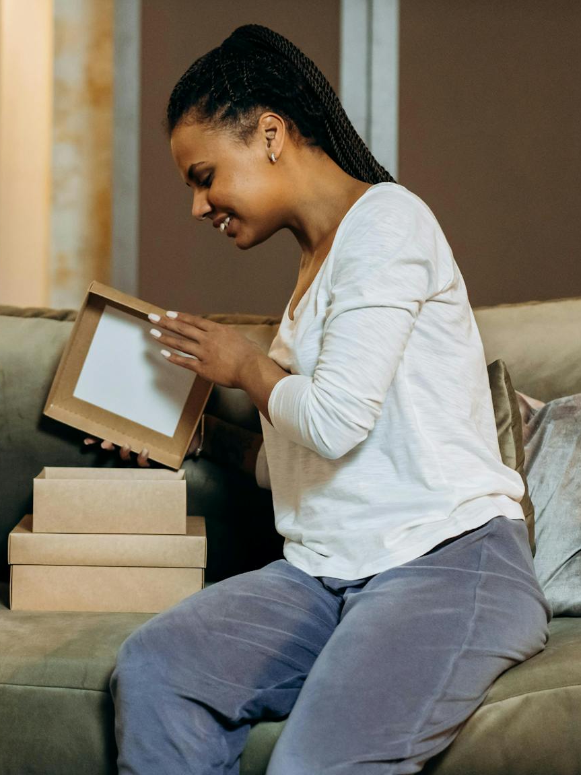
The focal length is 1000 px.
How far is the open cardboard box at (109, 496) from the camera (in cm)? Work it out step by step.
Opposite edges: (32, 500), (186, 502)
Real span ≈ 24.1 cm
Span in pixels = √((186 - 32)² + (502 - 500)²) = 154 px
Depth = focal length × real span / span in pixels = 1000 × 24.1 / 154 = 156.5 cm
